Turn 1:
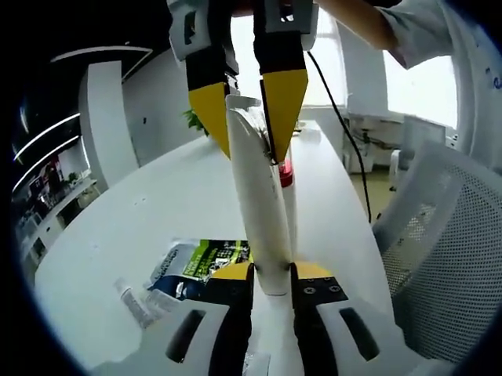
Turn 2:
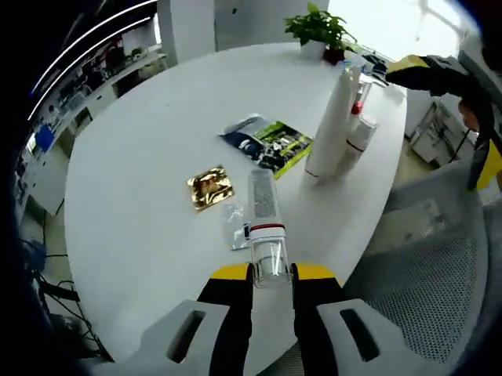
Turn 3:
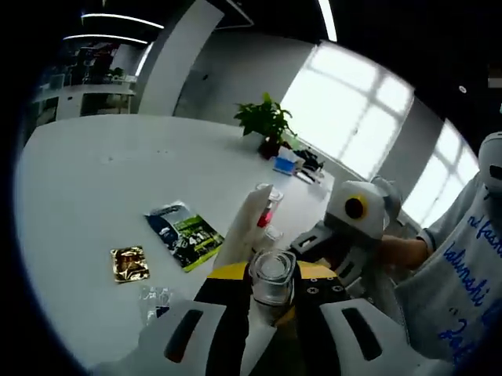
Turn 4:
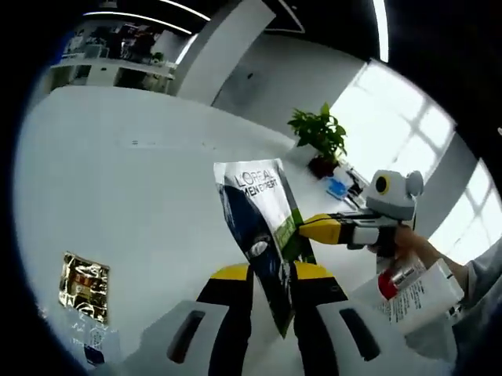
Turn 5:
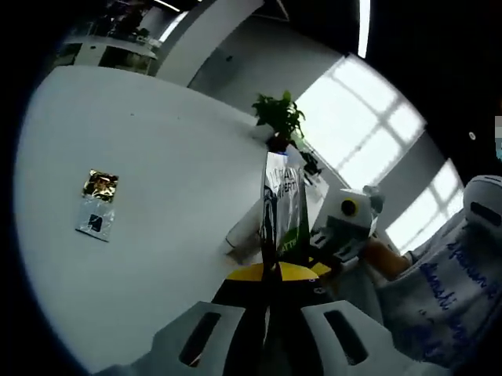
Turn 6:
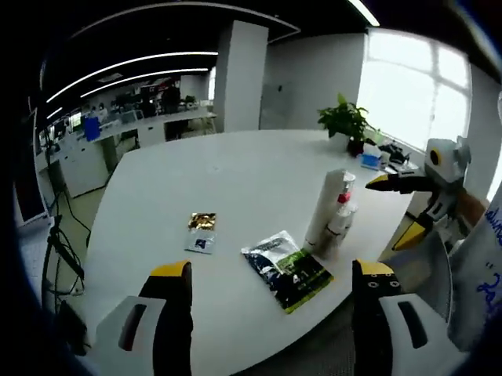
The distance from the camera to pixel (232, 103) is 2441mm.
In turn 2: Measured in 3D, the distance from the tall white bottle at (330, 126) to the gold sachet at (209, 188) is 188mm.
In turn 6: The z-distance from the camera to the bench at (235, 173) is 602mm.
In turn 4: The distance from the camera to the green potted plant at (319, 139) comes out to 780mm.
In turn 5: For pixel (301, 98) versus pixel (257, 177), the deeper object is pixel (301, 98).
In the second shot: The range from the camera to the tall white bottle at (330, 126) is 145mm.
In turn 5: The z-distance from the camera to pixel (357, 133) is 2054mm.
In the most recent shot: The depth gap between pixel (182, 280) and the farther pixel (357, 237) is 293mm.
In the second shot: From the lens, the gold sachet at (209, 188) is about 244mm away.
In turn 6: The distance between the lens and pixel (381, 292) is 64mm.
